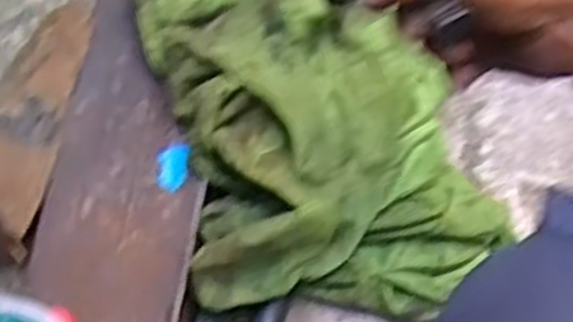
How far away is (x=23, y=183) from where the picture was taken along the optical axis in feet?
2.075

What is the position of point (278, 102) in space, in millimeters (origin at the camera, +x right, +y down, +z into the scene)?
(-5, -37, 603)

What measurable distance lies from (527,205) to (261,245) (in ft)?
0.764

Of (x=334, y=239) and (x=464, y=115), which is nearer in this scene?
(x=334, y=239)

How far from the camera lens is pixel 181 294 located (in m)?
0.618

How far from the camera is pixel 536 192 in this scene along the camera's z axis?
710 millimetres

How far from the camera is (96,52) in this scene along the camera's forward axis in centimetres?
68.3

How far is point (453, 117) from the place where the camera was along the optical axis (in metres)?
0.710

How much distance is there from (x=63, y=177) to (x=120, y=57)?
0.313 ft

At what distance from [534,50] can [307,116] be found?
0.180 meters

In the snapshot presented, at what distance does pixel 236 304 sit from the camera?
2.023 ft

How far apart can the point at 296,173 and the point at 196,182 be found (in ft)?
0.264

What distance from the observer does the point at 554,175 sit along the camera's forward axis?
712 millimetres

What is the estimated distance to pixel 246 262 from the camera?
0.596 m

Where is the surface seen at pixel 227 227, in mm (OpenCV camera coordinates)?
(-39, 44, 622)

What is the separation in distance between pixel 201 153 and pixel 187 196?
34 millimetres

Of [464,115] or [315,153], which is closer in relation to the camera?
[315,153]

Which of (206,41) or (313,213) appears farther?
(206,41)

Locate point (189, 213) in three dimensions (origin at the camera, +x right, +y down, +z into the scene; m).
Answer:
(-0.066, 0.036, 0.643)

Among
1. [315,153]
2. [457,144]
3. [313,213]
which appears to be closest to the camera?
[313,213]

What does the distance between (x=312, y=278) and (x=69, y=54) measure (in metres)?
0.231

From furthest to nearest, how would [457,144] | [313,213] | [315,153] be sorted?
1. [457,144]
2. [315,153]
3. [313,213]

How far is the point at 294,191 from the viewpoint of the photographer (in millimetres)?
566
